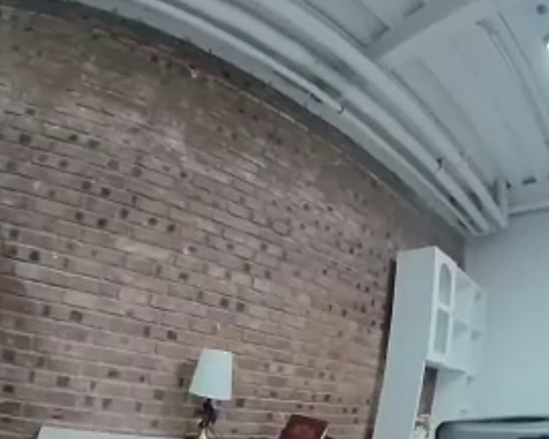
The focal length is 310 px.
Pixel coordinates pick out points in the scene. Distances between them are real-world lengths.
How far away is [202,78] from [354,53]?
0.694 m

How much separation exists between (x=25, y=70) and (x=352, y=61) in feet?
4.497

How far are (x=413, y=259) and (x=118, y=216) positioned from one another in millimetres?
1600

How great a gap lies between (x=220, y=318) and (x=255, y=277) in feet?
0.804

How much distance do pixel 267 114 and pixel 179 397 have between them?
1.401 m

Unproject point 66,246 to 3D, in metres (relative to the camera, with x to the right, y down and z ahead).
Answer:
(-0.697, 0.054, 0.898)

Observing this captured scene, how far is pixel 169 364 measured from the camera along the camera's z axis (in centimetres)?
98.1

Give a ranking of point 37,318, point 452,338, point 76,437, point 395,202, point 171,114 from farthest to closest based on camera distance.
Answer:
1. point 395,202
2. point 452,338
3. point 171,114
4. point 37,318
5. point 76,437

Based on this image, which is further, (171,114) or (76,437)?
(171,114)

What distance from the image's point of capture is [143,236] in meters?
1.073

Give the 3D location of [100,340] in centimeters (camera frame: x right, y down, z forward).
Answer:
(-58.6, 38.4, 86.5)

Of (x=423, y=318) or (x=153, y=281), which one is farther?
(x=423, y=318)

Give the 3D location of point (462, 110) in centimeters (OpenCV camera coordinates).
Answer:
(124.9, -77.9, 204.9)

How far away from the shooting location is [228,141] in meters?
1.436

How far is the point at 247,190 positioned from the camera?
141.6 cm

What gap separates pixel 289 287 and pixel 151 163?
2.647 ft

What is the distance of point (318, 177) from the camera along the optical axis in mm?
1727

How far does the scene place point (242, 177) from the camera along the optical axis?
1423mm

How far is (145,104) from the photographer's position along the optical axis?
124.4 cm

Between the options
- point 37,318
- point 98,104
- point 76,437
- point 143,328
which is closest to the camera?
point 76,437

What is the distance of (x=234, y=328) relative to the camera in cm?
118.8

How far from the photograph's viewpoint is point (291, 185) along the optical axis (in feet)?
5.223

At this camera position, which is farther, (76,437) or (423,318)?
(423,318)
